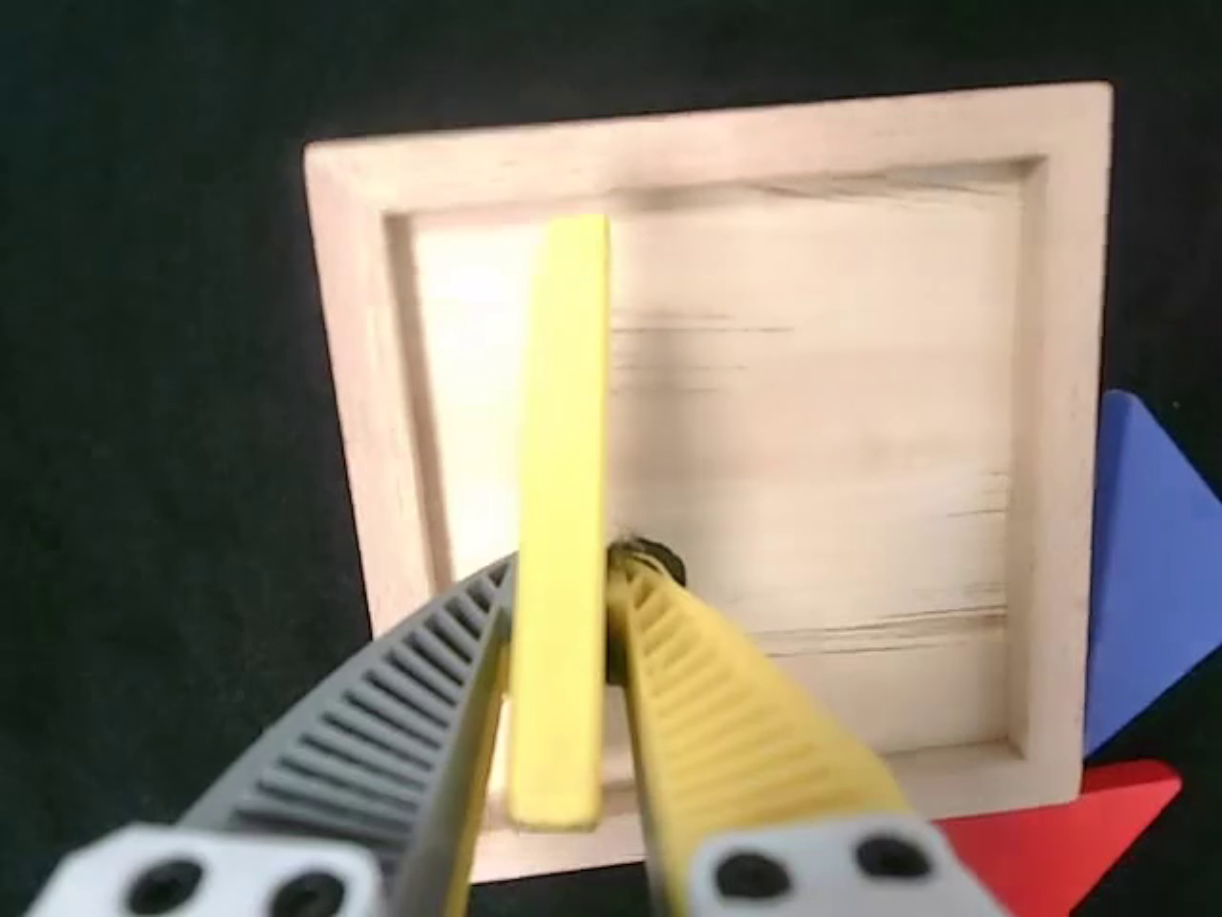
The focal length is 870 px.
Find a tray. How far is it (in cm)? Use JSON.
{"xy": [1066, 383], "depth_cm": 13.8}
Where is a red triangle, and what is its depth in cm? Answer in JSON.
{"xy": [1070, 826], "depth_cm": 16.2}
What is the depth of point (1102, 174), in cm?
13.1
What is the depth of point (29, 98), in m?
0.131
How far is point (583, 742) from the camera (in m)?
0.099
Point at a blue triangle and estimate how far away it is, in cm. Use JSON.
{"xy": [1146, 574], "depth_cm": 15.2}
